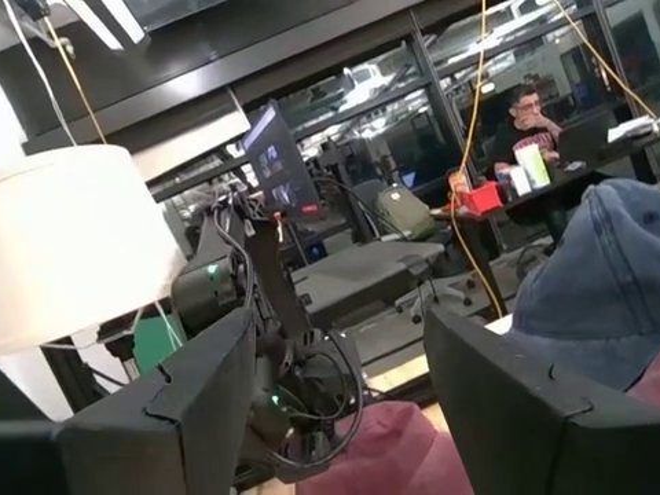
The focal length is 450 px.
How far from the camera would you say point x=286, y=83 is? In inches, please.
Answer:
144.8 inches.
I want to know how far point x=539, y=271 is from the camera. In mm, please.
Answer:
394 millimetres.
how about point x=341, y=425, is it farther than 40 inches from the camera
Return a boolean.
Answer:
False
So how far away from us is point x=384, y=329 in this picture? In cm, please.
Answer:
375.0 centimetres.
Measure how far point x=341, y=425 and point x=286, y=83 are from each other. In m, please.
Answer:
3.589 metres.
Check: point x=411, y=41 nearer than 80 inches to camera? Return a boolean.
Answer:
False
